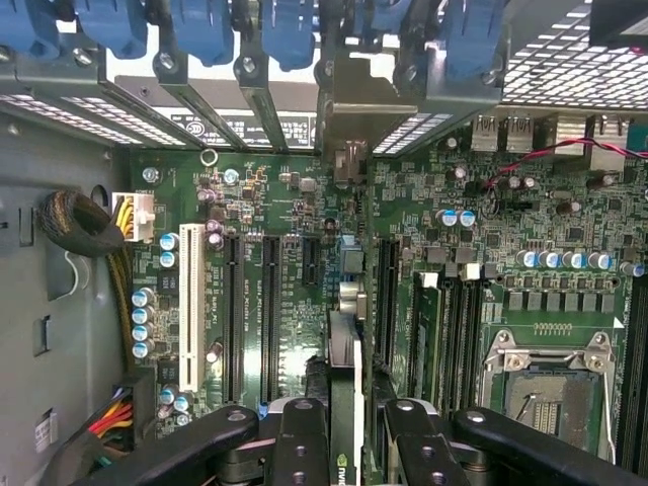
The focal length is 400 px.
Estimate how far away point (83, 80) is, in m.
0.098
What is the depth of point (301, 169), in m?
0.209
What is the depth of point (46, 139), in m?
0.150
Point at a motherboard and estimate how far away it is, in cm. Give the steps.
Pixel: (500, 288)
Opposite edges: (133, 283), (629, 309)
Size in the image = √((629 - 133)² + (309 - 283)²) = 497 px
Real size ≈ 27.3 cm
Distance = focal length × real size / size in the image = 400 × 27.3 / 497 = 22.0 cm
